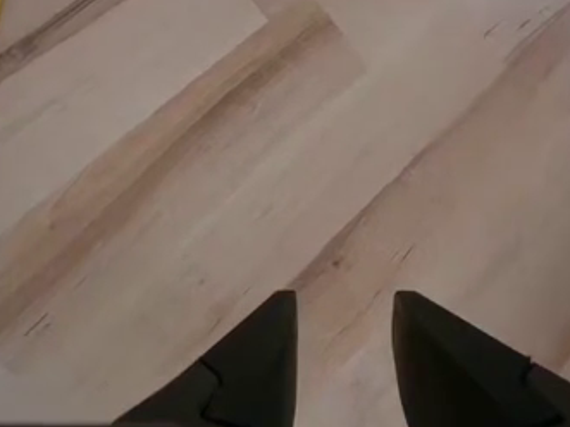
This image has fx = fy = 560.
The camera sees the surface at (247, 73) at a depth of 25 centimeters.
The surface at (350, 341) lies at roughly 26 centimeters from the camera.
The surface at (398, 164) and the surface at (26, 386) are 19 centimeters apart.
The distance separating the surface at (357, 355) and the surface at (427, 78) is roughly 14 centimeters.
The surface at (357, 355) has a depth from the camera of 26 centimeters.
